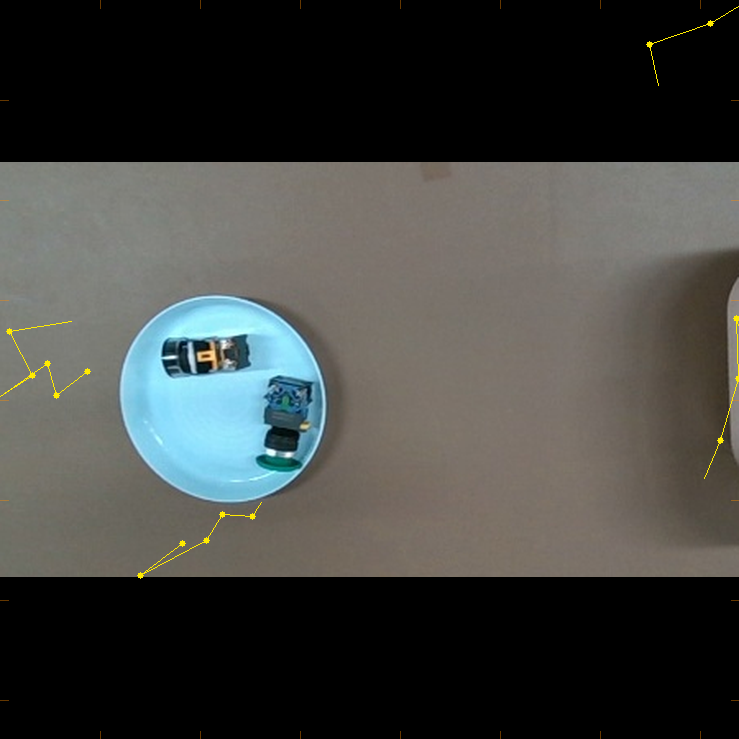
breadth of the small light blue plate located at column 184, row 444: 18.5 cm
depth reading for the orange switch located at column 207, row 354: 53.0 cm
